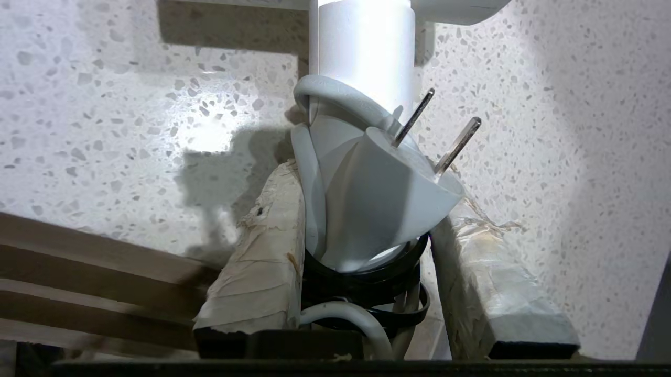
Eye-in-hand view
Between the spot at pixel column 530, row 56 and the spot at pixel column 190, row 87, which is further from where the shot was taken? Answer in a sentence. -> The spot at pixel column 530, row 56 is further away.
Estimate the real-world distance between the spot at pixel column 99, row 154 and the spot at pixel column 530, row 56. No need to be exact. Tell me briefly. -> approx 21 cm
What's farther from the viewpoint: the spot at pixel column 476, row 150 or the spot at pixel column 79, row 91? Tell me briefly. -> The spot at pixel column 476, row 150, by depth.
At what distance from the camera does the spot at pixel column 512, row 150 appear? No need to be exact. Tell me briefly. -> Looks like 18 cm.
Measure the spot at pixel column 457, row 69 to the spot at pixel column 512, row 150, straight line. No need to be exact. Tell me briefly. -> Looks like 5 cm.
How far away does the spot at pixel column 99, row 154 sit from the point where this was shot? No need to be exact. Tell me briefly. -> Somewhere near 13 cm.
